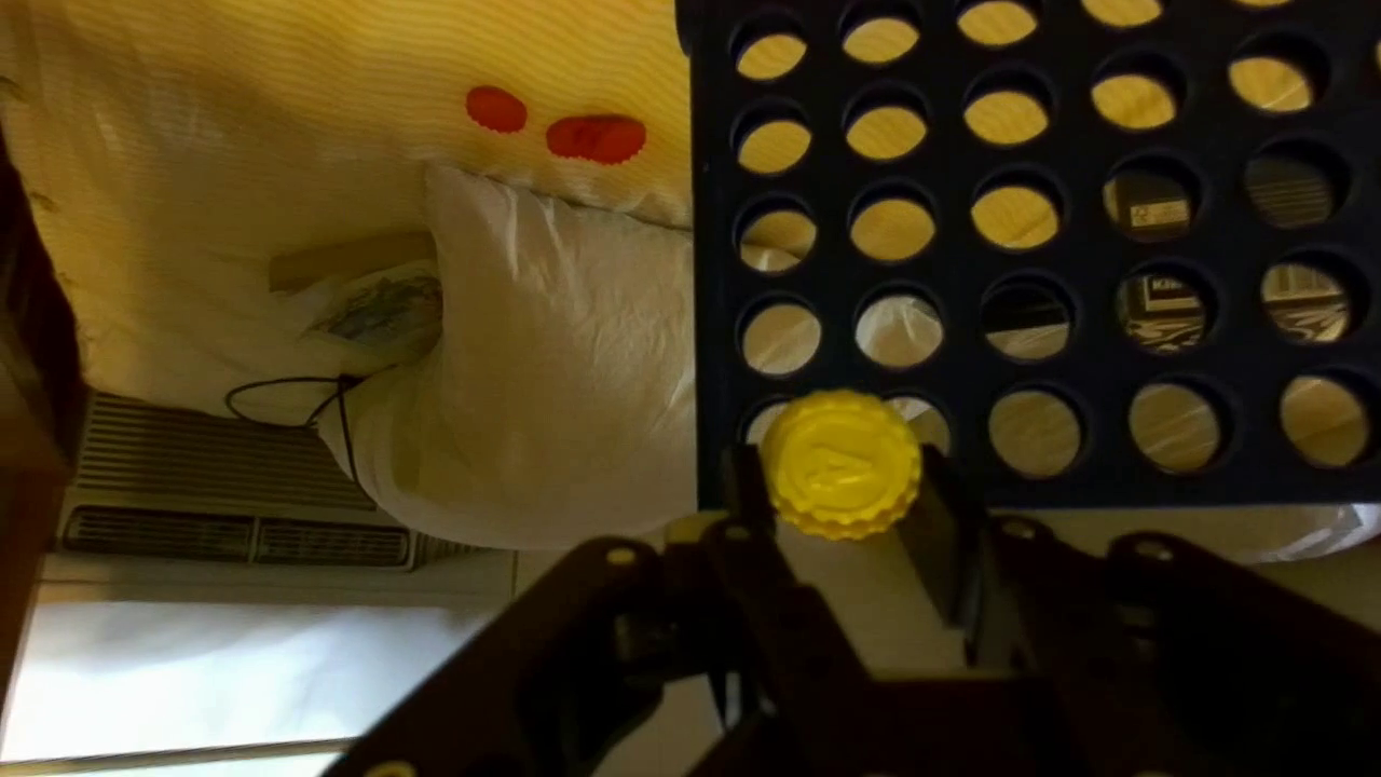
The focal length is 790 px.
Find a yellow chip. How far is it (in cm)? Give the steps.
Location: (842, 449)
Opposite edges: (834, 390), (847, 538)
Span in pixels = sqrt((847 - 834)**2 + (538 - 390)**2) = 149 px
Real span ~ 3.0 cm
Depth = focal length * real span / span in pixels = 790 * 3.0 / 149 = 15.9 cm
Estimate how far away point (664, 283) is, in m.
0.529
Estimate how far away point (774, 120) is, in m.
0.250
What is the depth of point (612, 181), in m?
0.489
